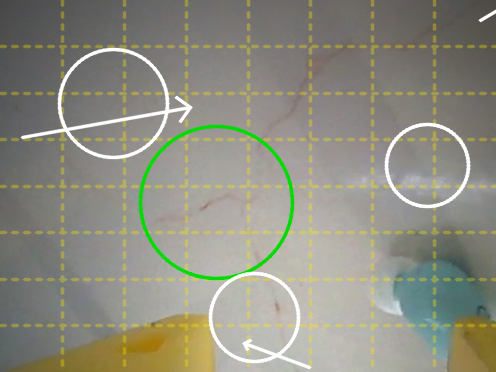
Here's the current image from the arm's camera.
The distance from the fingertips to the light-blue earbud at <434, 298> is 3.1 centimeters.
